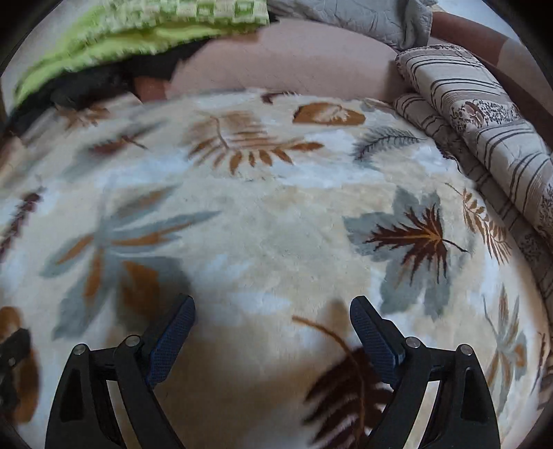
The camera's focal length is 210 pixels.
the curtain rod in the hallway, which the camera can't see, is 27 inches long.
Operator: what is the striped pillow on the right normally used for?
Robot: resting your head or leaning on
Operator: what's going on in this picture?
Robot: a robot gripper's black fingers are over a cream fabric surface with a brown and grey leaf print, with pillows and cloths around the far edges.
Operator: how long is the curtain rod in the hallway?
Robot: the curtain rod is 27 inches long.
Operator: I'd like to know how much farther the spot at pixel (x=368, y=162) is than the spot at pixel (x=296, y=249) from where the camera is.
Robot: 74mm
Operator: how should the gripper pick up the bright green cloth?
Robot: pinch a loose fold gently
